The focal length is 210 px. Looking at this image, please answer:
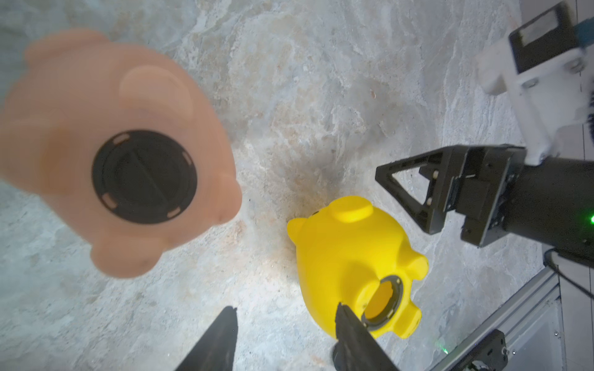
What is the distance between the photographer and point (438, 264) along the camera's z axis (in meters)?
0.315

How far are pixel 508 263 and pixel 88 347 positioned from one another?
61.2 centimetres

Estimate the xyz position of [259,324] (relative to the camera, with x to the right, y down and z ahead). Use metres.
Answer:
(-0.030, 0.129, 0.222)

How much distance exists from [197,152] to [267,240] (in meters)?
0.132

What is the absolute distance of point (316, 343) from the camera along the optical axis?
250mm

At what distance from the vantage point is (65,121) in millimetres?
84

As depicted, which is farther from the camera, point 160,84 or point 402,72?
point 402,72

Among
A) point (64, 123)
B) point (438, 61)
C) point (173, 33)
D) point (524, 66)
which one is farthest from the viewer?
point (438, 61)

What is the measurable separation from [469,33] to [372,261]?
14.36 inches

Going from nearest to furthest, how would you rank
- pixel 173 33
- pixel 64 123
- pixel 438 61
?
pixel 64 123 < pixel 173 33 < pixel 438 61

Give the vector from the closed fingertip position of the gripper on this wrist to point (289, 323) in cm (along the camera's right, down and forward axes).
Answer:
(0.2, 8.6, 14.0)

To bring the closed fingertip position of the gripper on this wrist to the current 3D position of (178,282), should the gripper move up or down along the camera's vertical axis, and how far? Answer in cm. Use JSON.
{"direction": "down", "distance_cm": 2.5}

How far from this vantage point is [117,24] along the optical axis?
162 millimetres

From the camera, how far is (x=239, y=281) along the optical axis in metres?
0.211

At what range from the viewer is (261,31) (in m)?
0.200

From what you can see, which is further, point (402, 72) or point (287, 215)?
point (402, 72)

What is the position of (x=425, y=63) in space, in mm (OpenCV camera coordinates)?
(185, -165, 277)

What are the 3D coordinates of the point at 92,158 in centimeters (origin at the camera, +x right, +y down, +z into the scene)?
(-8.6, -1.5, 9.1)

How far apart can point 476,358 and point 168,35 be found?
593 millimetres

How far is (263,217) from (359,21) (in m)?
0.236

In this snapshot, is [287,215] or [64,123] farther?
[287,215]

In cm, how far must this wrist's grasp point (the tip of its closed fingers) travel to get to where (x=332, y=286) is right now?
7.5

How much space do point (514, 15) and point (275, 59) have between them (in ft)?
1.409

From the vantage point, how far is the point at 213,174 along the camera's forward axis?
0.110 metres

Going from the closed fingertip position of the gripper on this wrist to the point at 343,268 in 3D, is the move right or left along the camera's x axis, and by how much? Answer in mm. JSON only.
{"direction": "right", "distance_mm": 43}

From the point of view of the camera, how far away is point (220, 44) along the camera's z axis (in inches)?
7.42

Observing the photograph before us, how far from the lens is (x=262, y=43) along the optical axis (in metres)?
0.201
